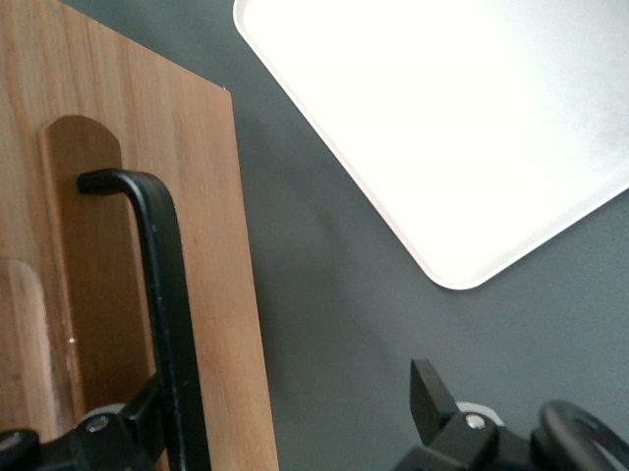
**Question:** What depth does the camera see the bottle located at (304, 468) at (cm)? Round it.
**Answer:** Not found

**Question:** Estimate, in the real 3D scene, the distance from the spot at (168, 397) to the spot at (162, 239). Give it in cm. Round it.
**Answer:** 5

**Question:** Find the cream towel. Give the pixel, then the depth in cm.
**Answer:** Not in frame

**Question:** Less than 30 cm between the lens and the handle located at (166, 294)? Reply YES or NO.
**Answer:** YES

